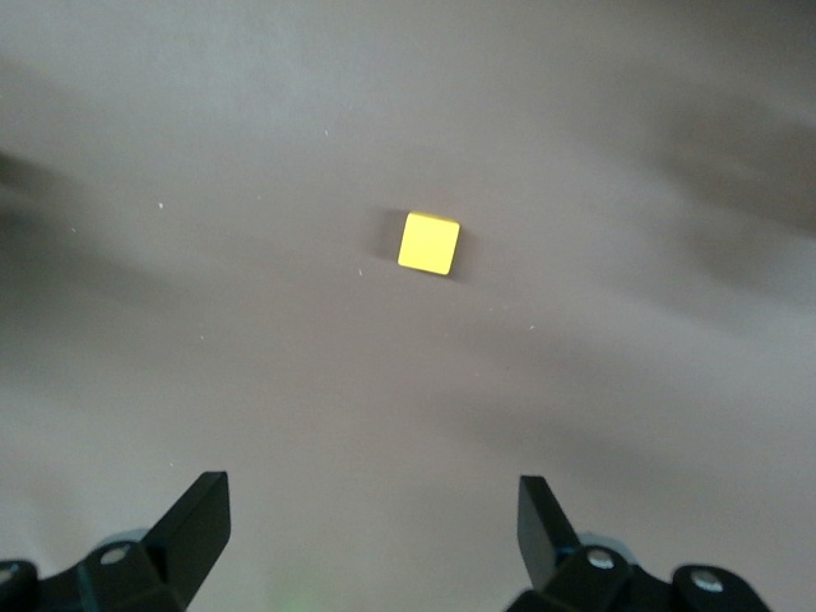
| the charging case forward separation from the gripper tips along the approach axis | Not in frame. |
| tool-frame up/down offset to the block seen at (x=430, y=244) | Up: 8.4 centimetres. |
